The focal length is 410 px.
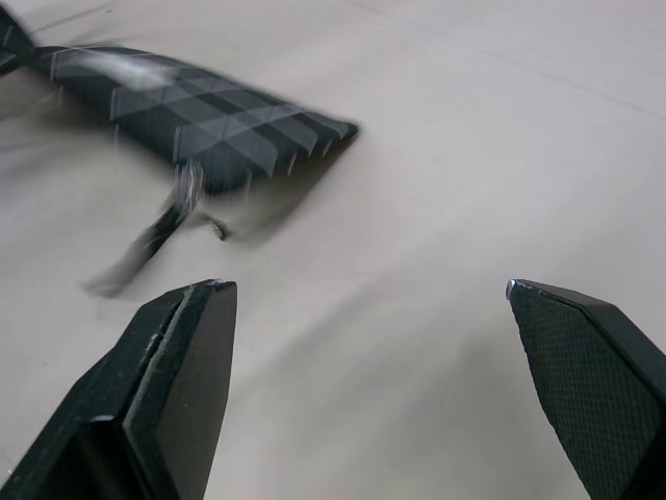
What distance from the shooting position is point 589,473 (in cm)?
7.1

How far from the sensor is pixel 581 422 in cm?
7.3

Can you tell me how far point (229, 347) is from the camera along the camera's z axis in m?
0.092

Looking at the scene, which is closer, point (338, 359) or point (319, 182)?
point (338, 359)

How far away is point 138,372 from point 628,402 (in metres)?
0.073

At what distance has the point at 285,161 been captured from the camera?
0.210 meters

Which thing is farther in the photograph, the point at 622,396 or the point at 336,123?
the point at 336,123

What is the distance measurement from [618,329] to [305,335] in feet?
0.378

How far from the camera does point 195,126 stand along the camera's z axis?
218 millimetres

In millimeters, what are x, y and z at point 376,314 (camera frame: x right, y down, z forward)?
(20, 26, 169)

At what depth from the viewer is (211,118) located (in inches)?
8.76

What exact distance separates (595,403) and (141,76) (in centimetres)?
27.5

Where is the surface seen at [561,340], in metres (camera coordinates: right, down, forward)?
(0.045, 0.018, 0.079)

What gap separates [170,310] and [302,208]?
149 millimetres

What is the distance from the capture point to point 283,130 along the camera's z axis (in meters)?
0.220

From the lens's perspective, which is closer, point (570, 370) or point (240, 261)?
point (570, 370)

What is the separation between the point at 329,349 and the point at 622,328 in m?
0.107

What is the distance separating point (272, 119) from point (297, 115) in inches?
0.62

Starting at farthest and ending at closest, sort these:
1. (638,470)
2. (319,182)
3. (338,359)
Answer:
(319,182) > (338,359) > (638,470)

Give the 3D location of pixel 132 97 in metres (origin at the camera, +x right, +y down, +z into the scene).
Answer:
(-0.115, -0.090, 0.240)

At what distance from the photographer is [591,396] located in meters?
0.070

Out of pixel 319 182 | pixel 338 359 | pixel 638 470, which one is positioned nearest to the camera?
pixel 638 470

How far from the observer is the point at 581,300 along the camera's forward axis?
0.078 m
